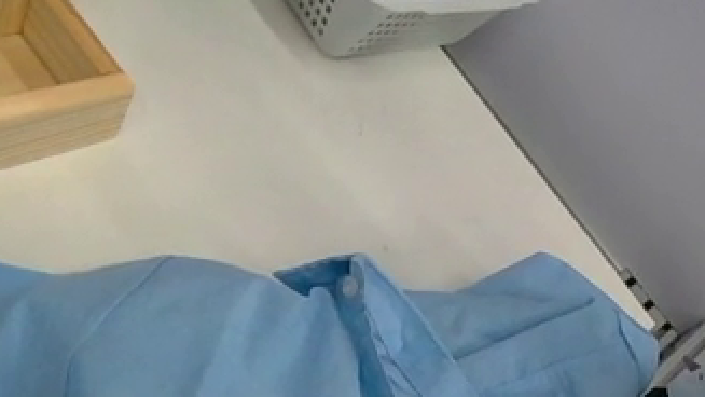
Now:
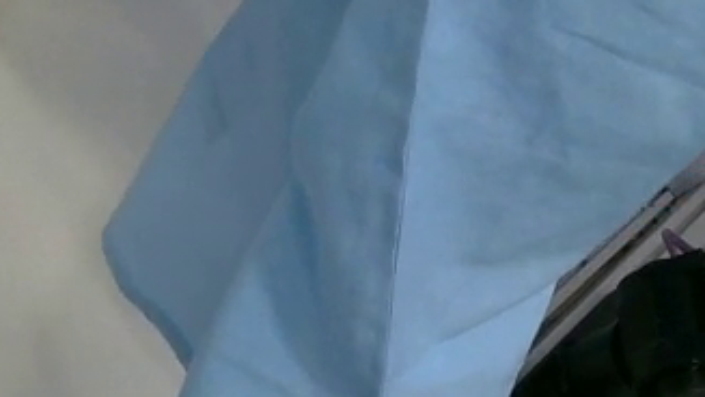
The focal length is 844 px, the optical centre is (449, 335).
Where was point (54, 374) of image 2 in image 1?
out of view
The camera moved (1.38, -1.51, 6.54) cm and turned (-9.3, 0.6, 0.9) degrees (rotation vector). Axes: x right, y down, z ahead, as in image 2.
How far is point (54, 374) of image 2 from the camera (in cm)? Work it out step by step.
Same point in image 1: out of view, so can't triangulate
Depth: about 42.8 cm
